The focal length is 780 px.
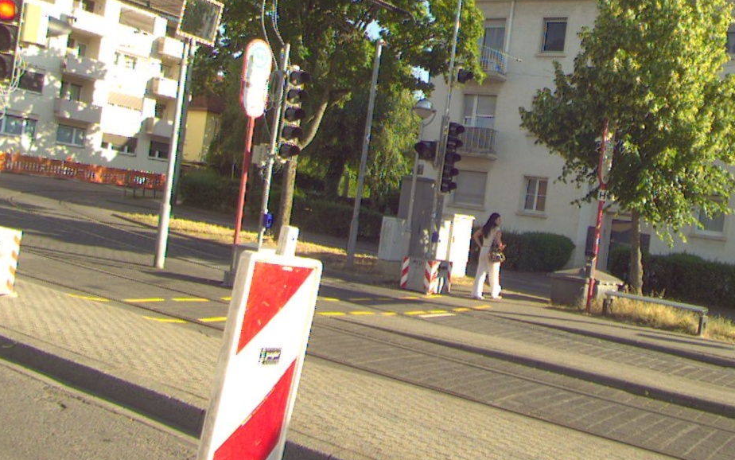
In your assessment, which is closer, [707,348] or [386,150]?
[707,348]

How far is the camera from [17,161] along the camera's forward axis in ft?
146

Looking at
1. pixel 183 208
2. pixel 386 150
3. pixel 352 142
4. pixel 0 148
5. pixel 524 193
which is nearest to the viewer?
pixel 524 193

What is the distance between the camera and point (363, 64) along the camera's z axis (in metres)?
19.1

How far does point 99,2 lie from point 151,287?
48094 mm

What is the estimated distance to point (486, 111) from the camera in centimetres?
3013

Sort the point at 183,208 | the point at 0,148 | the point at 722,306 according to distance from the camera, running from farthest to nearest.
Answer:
the point at 0,148, the point at 183,208, the point at 722,306

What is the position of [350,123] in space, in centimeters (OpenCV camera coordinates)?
(-79, -518, 4003)

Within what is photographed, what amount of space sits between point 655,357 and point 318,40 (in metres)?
12.5

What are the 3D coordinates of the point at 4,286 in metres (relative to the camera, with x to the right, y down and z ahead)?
(-3.49, 0.51, 8.12)

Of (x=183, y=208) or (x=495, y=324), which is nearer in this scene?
(x=495, y=324)

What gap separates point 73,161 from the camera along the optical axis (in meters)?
53.6

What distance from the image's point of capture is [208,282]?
1272 centimetres

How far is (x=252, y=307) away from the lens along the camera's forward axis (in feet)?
34.9

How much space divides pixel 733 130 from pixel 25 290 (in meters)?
12.2

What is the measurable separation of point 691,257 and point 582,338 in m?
12.4

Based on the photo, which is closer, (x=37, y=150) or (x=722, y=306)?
(x=722, y=306)

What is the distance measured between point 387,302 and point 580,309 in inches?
154

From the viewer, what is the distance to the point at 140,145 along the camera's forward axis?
57048mm

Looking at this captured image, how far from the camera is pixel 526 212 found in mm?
28886

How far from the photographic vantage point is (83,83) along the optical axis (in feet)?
179

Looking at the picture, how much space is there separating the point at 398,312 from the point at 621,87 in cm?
576

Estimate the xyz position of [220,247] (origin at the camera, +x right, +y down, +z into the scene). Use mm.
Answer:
(-3395, 388, 19103)
